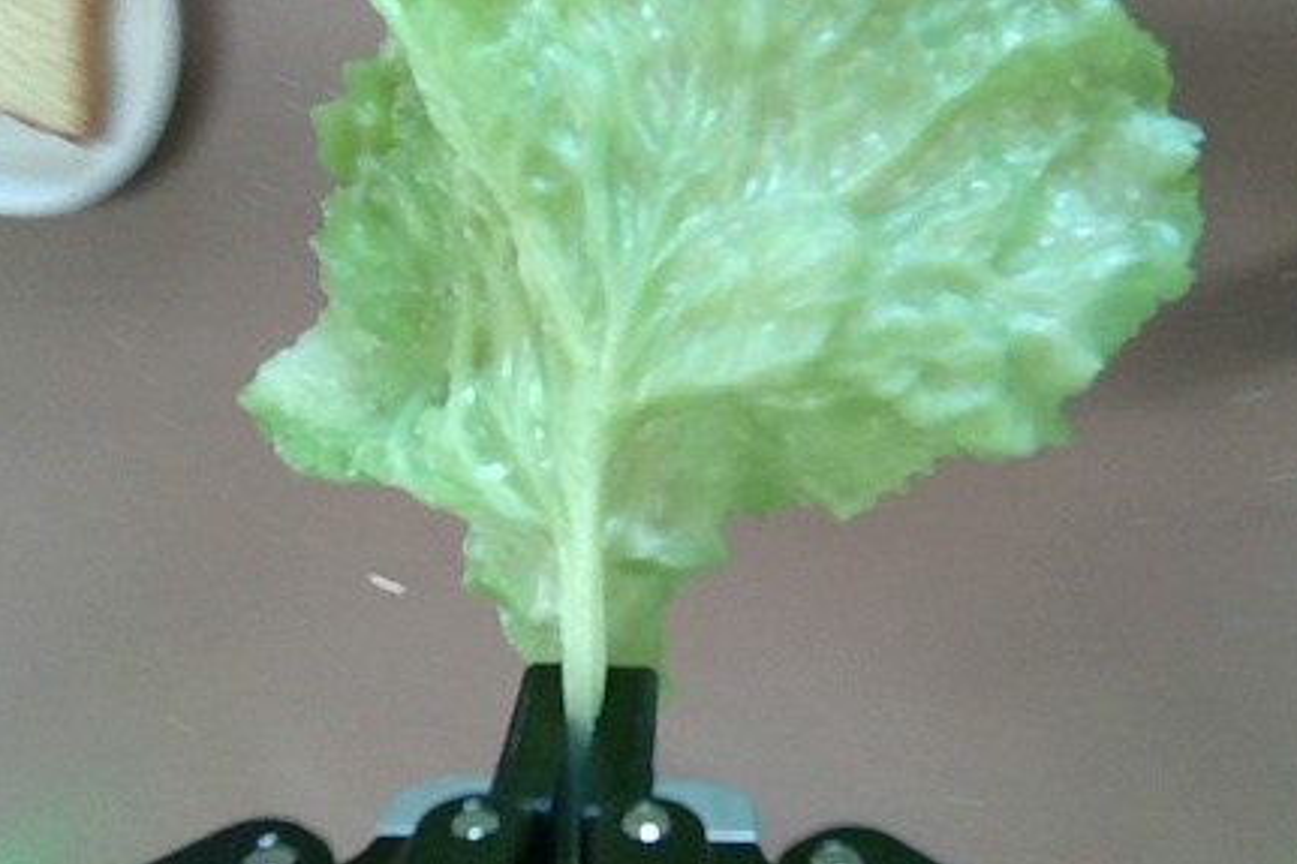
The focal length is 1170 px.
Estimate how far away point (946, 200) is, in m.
0.14
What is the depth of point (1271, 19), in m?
0.43
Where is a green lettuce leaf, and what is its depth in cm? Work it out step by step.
Location: (762, 161)
Endpoints: (319, 138), (1187, 258)
Size in pixels = √((1187 − 319)² + (258 − 138)²) = 876 px
Actual size ≈ 10.8 cm
Distance from the camera = focal length × actual size / size in pixels = 1170 × 10.8 / 876 = 14.4 cm
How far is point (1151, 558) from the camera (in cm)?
52.5
